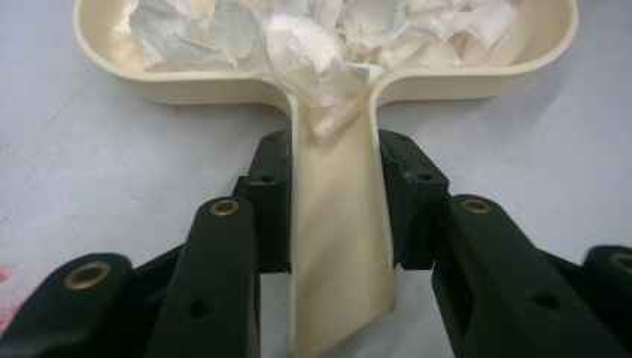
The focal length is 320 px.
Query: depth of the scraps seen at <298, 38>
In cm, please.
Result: 10.0 cm
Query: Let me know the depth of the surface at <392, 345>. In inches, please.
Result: 4.3 in
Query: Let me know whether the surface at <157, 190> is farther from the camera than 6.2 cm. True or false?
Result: true
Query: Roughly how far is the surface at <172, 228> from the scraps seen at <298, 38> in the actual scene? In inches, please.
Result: 3.1 in
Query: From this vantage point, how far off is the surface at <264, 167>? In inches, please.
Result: 3.2 in
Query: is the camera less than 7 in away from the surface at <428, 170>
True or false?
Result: true
